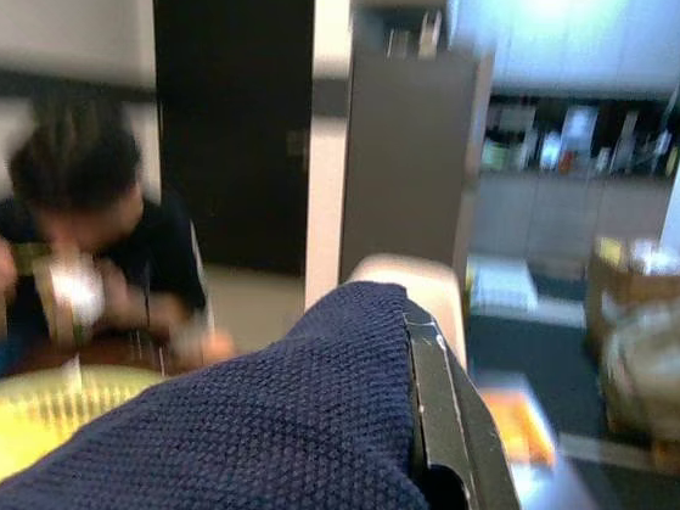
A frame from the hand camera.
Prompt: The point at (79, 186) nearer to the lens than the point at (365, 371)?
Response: nope

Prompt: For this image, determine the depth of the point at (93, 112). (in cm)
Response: 74.4 centimetres

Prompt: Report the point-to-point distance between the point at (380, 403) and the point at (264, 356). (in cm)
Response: 1.9 centimetres

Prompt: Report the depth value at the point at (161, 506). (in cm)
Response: 5.9 centimetres

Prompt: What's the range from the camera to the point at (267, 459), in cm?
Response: 6.1 centimetres

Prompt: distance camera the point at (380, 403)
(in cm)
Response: 6.9 centimetres

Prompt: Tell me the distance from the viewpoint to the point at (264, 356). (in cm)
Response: 7.6 centimetres

